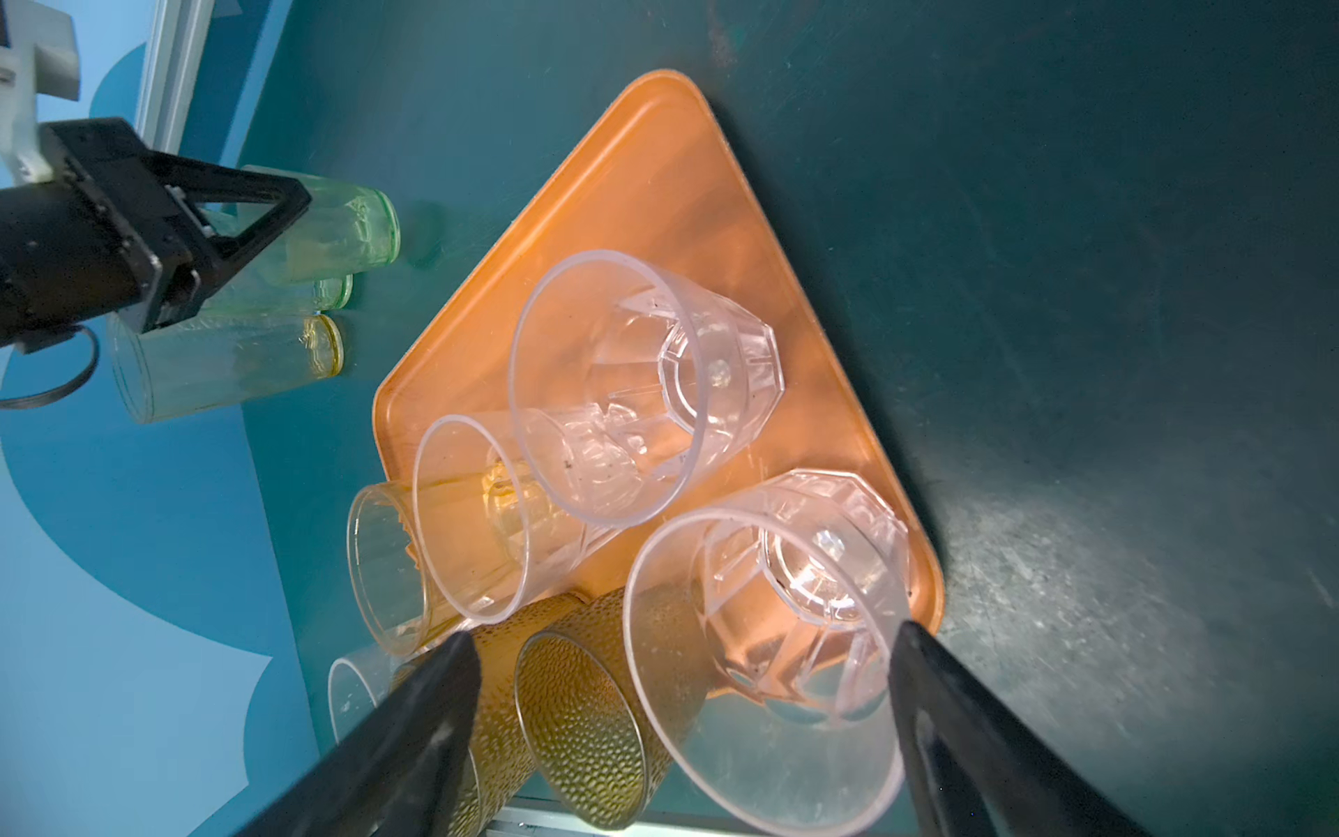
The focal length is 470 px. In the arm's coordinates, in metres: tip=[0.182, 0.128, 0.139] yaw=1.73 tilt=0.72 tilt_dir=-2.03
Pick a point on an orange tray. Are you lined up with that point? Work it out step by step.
Orange tray: pixel (648, 193)
Where the gripper would land if lowered vertically: (845, 489)
Offset right in the image ≈ -0.102 m
Offset up in the image ≈ 0.132 m
Image right, in the arm's axes = (cos(yaw), sin(yaw)) = (cos(1.73), sin(1.73)) = (-0.159, 0.987)
Image up, in the arm's axes = (-sin(yaw), cos(yaw)) = (-0.987, -0.159)
Move = offset right × image right + offset up × image up = -0.102 × (-0.159, 0.987) + 0.132 × (-0.987, -0.159) = (-0.114, -0.122) m
Goal = tip + move = (0.182, 0.128) + (-0.114, -0.122) = (0.068, 0.006) m
Length of the move = √((-0.114)² + (-0.122)²) = 0.167 m
Lined up (within 0.02 m)? 0.167 ≥ 0.02, so no
